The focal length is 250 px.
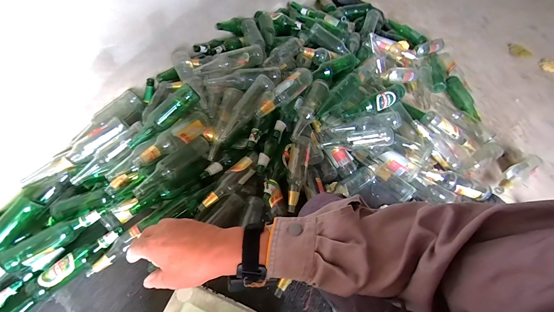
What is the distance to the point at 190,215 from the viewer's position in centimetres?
84.7

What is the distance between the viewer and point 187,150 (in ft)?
2.74

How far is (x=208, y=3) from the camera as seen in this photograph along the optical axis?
997mm

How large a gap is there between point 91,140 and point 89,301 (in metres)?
0.49

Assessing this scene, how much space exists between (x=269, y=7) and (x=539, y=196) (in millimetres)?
1470

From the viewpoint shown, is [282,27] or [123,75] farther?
[282,27]

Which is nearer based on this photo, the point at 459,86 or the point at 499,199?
the point at 499,199

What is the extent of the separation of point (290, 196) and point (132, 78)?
70.6cm

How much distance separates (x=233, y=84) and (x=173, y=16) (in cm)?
34.3

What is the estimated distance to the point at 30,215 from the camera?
0.77m

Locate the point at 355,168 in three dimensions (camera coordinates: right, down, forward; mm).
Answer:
(291, 47, 926)

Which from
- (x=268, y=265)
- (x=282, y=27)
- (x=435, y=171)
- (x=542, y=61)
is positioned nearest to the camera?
(x=268, y=265)

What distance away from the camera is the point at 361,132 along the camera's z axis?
909mm

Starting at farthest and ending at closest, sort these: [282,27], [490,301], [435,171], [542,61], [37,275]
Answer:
[542,61]
[282,27]
[435,171]
[37,275]
[490,301]

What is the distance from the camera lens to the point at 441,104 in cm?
125.5

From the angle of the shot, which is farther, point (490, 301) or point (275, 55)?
point (275, 55)

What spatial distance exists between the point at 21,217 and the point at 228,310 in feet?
2.29

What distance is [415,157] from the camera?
936 millimetres

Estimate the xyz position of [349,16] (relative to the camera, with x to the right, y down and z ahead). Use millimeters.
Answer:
(432, -824, 1475)

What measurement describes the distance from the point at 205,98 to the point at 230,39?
408 millimetres

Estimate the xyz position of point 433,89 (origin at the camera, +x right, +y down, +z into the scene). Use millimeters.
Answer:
(801, -340, 1271)

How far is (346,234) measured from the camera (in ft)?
0.93

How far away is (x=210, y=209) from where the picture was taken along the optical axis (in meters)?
0.86
